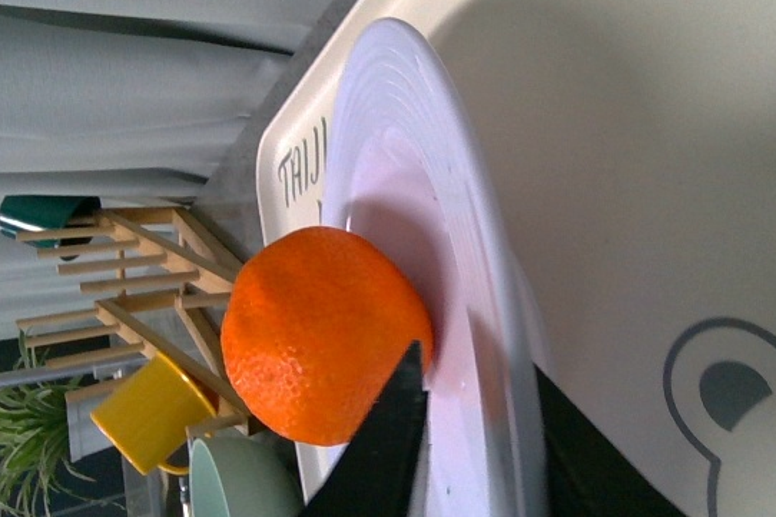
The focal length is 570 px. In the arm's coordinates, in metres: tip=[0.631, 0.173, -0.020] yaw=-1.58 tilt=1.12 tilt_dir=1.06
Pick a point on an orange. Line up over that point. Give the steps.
Orange: at (322, 318)
Going straight down, the gripper lands at: (680, 316)
Gap right in the image ≈ -0.064 m
Gap up in the image ≈ -0.009 m
Image right, in the arm's axes = (cos(yaw), sin(yaw)) = (cos(-1.58), sin(-1.58)) = (-0.009, -1.000)
Image up, in the arm's axes = (-sin(yaw), cos(yaw)) = (1.000, -0.009)
Move = gap right × image right + gap up × image up = -0.064 × (-0.009, -1.000) + (-0.009) × (1.000, -0.009) = (-0.008, 0.064) m
New position = tip + move = (0.631, 0.173) + (-0.008, 0.064) = (0.623, 0.237) m
Distance to move = √((-0.008)² + 0.064²) = 0.064 m
Already lined up (within 0.02 m)? 0.064 ≥ 0.02, so no
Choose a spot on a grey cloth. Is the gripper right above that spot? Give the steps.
Grey cloth: at (72, 100)
Going straight down, the gripper lands at: (680, 316)
Gap right in the image ≈ -0.298 m
Gap up in the image ≈ 0.072 m
Image right, in the arm's axes = (cos(yaw), sin(yaw)) = (cos(-1.58), sin(-1.58)) = (-0.009, -1.000)
Image up, in the arm's axes = (-sin(yaw), cos(yaw)) = (1.000, -0.009)
Move = gap right × image right + gap up × image up = -0.298 × (-0.009, -1.000) + 0.072 × (1.000, -0.009) = (0.075, 0.297) m
New position = tip + move = (0.631, 0.173) + (0.075, 0.297) = (0.706, 0.470) m
Distance to move = √(0.075² + 0.297²) = 0.306 m
Lined up (within 0.02 m)? 0.306 ≥ 0.02, so no
